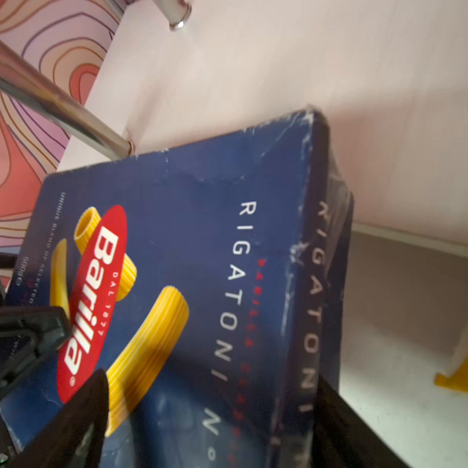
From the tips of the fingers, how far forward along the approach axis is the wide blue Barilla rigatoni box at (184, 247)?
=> 0.023 meters
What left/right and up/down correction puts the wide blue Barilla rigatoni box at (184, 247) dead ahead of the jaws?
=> left 0.004 meters / up 0.040 meters
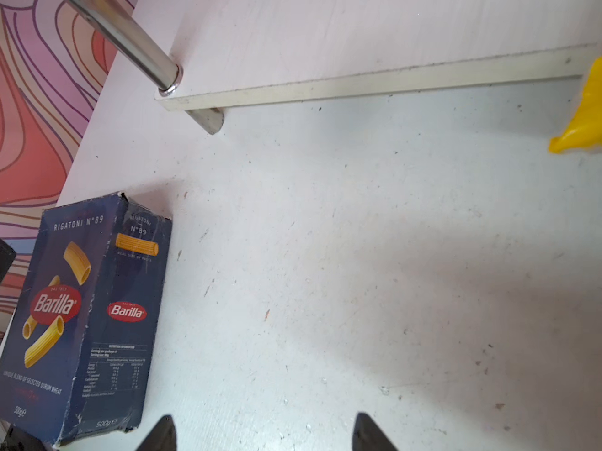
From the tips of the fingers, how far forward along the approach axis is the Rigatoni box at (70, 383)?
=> 0.109 meters
